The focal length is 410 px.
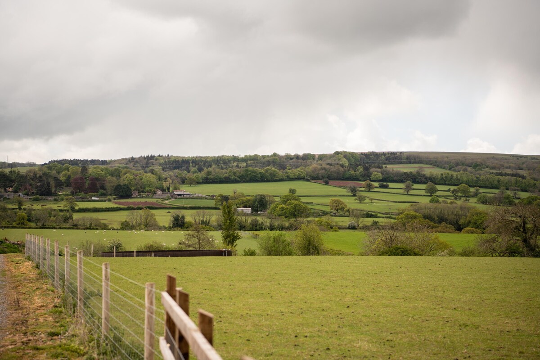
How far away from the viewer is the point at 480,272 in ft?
80.5

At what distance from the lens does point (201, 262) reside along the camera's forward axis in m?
28.6

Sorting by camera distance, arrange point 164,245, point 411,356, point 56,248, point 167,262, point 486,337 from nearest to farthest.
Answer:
point 411,356
point 486,337
point 56,248
point 167,262
point 164,245

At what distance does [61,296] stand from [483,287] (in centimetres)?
1748

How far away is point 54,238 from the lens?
55.2m

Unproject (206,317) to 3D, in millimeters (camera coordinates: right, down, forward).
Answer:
(-543, 1169, 3482)

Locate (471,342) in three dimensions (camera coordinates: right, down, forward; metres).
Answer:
(5.10, 4.10, 10.32)

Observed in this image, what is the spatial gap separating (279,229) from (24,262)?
5826 centimetres

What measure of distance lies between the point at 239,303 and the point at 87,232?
5478 centimetres

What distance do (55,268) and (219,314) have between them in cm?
644

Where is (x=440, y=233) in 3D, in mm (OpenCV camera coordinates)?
(28944, 9138, 69375)

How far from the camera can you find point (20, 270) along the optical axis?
19.7 metres

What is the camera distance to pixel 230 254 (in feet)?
134

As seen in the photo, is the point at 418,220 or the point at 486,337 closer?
the point at 486,337

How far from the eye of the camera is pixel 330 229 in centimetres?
7875

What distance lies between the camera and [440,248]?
55.1 meters

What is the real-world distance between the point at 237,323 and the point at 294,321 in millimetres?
1645

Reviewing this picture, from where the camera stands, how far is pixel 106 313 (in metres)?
8.27

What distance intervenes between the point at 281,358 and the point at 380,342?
285 cm

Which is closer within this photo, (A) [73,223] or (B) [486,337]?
(B) [486,337]

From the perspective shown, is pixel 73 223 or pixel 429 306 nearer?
pixel 429 306

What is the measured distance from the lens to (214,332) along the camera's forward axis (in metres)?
10.4

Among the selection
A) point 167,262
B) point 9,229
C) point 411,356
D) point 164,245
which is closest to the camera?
point 411,356
